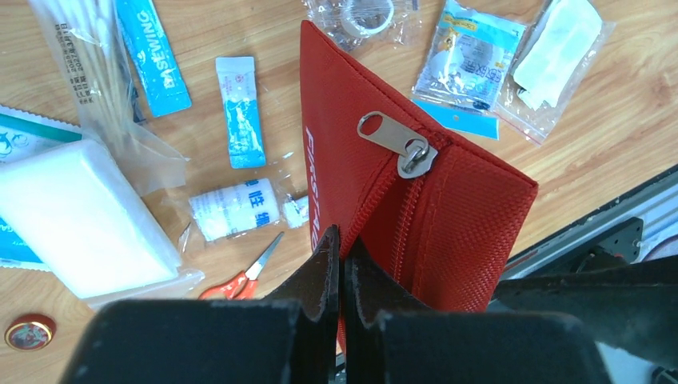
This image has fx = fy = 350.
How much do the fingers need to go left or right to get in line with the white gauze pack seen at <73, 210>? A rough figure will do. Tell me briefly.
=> My estimate is 150 millimetres left.
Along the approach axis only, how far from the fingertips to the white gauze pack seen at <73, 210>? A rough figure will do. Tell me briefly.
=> 33 millimetres in the pointing direction.
